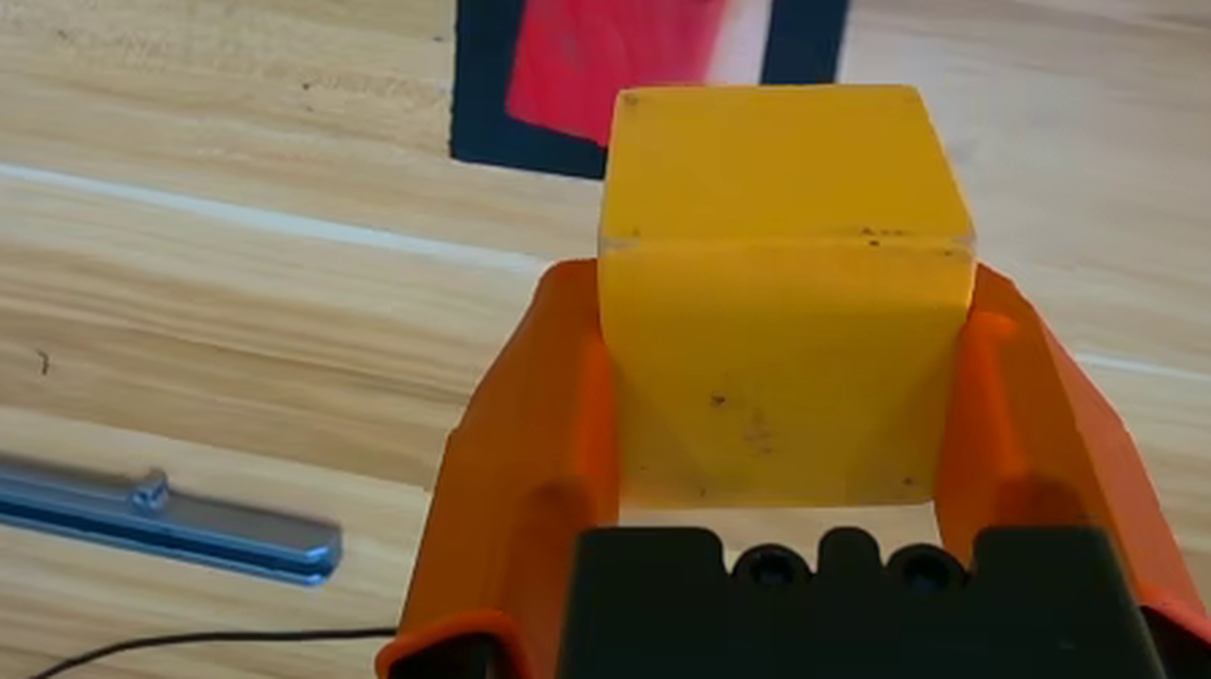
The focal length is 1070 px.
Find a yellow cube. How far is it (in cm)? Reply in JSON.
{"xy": [786, 226], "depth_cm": 11.8}
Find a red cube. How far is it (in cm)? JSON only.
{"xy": [623, 12], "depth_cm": 23.1}
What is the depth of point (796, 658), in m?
0.07
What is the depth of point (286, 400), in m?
0.34
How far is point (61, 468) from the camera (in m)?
0.36
